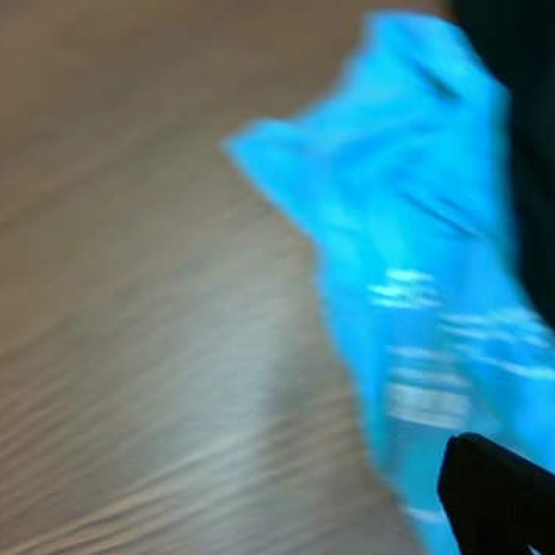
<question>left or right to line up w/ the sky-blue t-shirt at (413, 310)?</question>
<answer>right</answer>
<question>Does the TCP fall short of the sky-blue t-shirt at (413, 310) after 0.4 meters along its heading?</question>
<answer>No</answer>
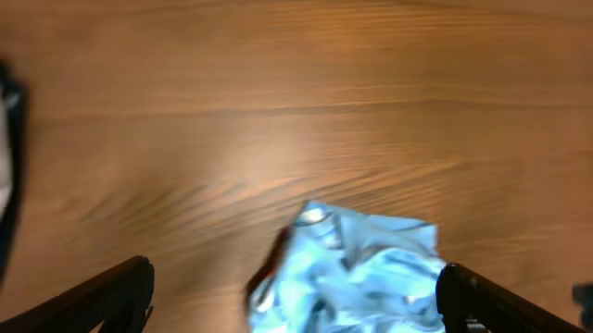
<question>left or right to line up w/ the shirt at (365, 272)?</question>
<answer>right</answer>
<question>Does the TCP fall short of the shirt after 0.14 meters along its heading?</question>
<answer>Yes</answer>
